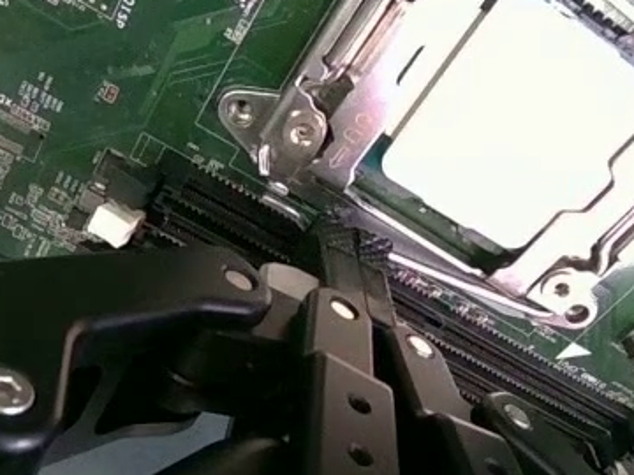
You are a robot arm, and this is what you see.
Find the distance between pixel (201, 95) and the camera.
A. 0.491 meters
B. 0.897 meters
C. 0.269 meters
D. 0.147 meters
D. 0.147 meters
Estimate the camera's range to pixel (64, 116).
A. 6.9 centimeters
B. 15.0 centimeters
B. 15.0 centimeters
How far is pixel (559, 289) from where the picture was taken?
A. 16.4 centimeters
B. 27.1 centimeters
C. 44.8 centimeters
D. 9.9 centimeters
A. 16.4 centimeters
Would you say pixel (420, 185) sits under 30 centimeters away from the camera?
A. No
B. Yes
B. Yes
